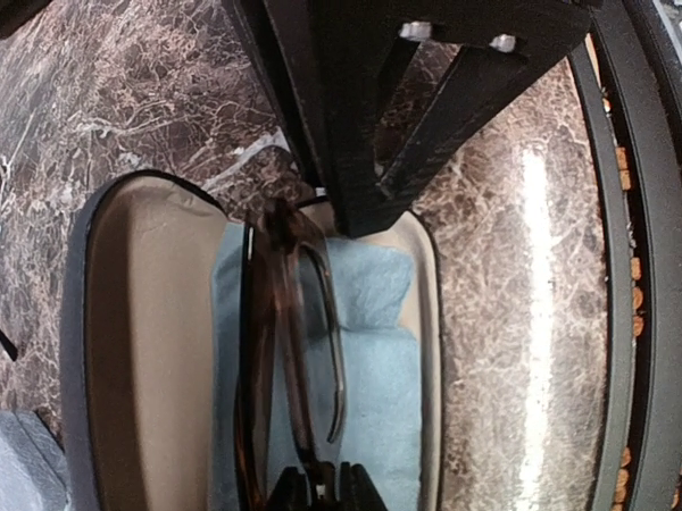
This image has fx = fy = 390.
What planar nudge makes the fingers point straight at the pale blue cleaning cloth @ (372, 275)? A rough figure will do. Move 15mm to the right and 37mm up to align with the pale blue cleaning cloth @ (372, 275).
